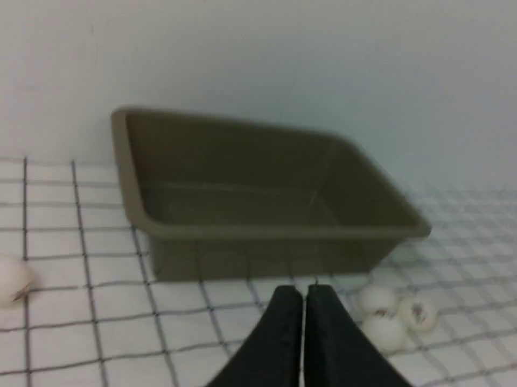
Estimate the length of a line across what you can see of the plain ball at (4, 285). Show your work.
True span ≈ 4.5 cm
Edge pixels: (4, 257), (4, 307)
Span in the image = 307 - 257 = 50 px
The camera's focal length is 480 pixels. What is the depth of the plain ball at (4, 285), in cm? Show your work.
Distance = focal length · true span / span in the image = 480 · 4.5 / 50 = 43.2 cm
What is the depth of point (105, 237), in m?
0.542
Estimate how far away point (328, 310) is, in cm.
10.0
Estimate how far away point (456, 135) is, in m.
0.739
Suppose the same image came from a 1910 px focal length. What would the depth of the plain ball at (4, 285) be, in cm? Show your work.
Distance = focal length · true span / span in the image = 1910 · 4.5 / 50 = 171.9 cm
